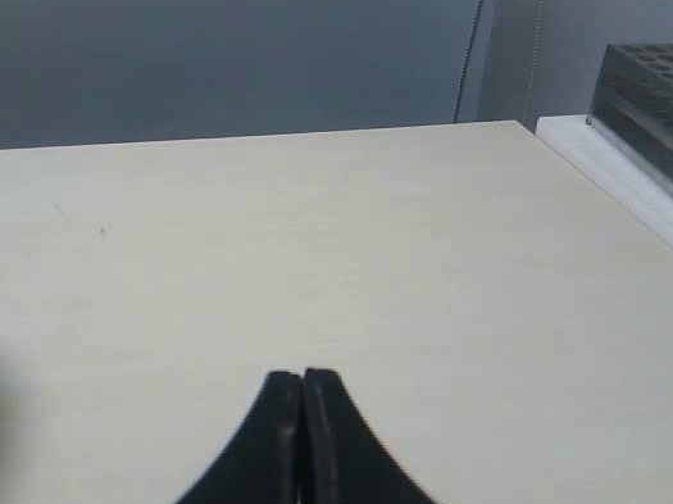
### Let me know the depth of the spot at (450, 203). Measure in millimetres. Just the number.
566

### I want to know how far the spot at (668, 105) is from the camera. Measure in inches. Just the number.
22.9

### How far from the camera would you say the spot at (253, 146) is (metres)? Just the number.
0.652

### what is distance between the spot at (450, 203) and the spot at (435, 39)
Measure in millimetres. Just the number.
468

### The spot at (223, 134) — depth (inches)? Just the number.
36.1

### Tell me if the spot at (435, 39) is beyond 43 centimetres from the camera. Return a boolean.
true

